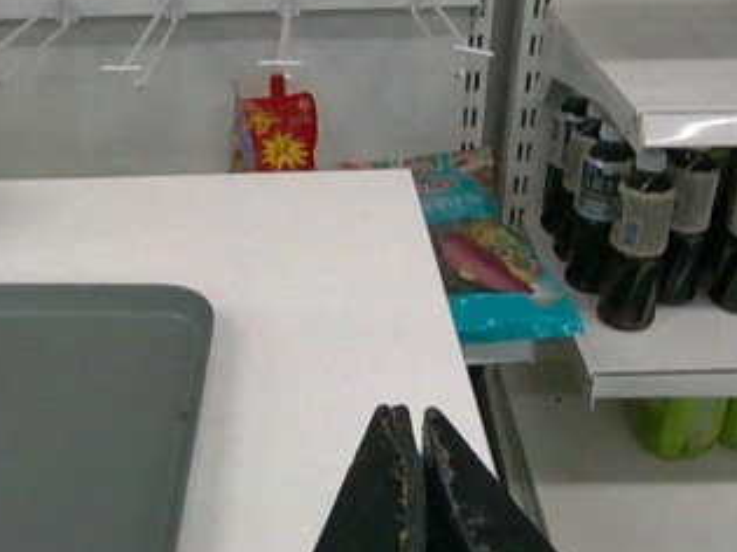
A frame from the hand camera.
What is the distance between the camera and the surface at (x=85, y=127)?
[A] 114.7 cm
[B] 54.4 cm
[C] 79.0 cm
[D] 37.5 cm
A
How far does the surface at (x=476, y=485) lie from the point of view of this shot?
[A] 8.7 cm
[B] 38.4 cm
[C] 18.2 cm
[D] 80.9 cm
A
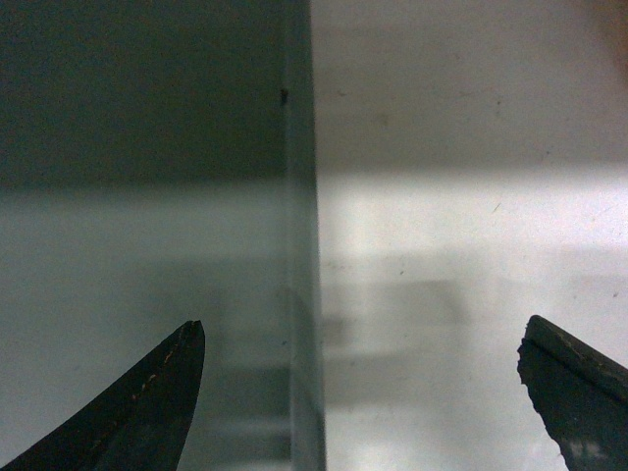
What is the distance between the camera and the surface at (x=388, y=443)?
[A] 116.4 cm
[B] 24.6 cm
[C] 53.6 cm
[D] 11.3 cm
D
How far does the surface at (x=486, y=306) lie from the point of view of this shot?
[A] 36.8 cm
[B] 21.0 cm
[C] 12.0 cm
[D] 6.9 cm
C
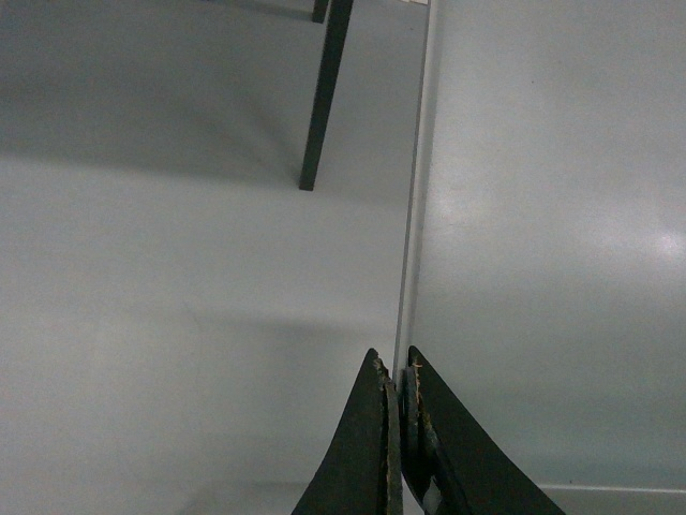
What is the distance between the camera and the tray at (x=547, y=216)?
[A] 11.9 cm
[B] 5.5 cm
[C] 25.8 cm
A
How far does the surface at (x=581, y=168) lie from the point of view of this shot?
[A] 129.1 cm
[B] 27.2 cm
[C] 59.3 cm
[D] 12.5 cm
D
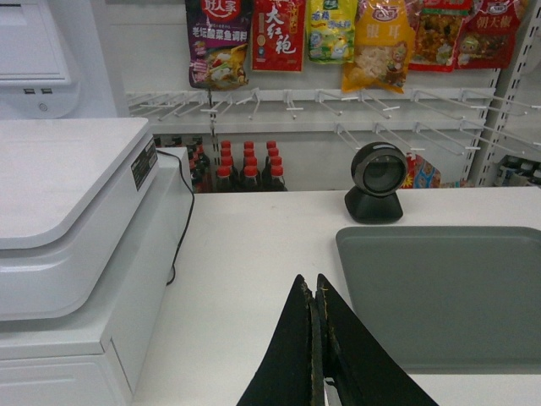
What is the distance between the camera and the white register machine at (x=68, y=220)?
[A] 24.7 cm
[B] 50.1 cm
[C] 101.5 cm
A
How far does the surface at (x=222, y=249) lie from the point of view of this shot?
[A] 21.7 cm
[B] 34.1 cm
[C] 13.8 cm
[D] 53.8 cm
D
